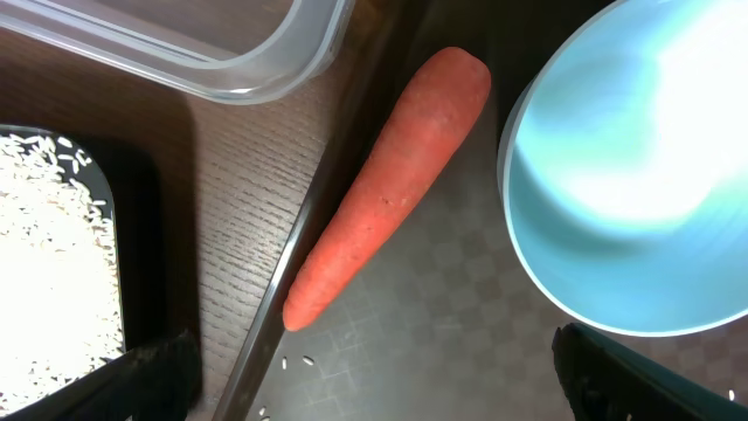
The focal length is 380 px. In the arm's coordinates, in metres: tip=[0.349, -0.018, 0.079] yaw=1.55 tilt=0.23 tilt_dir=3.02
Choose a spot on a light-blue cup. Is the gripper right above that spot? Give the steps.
Light-blue cup: pixel (624, 150)
Spot straight below the gripper: (370, 257)
Gap right in the picture ≈ 0.111 m
Gap up in the picture ≈ 0.045 m
Picture right, in the arm's axes = (cos(yaw), sin(yaw)) = (cos(1.55), sin(1.55)) = (0.021, 1.000)
Picture up, in the arm's axes = (-sin(yaw), cos(yaw)) = (-1.000, 0.021)
Move = gap right × picture right + gap up × picture up = 0.111 × (0.021, 1.000) + 0.045 × (-1.000, 0.021) = (-0.043, 0.112) m
Target = tip + move = (0.349, -0.018) + (-0.043, 0.112) = (0.306, 0.094) m
Length of the move = √((-0.043)² + 0.112²) = 0.120 m
Lined up (within 0.02 m)? 0.120 ≥ 0.02, so no
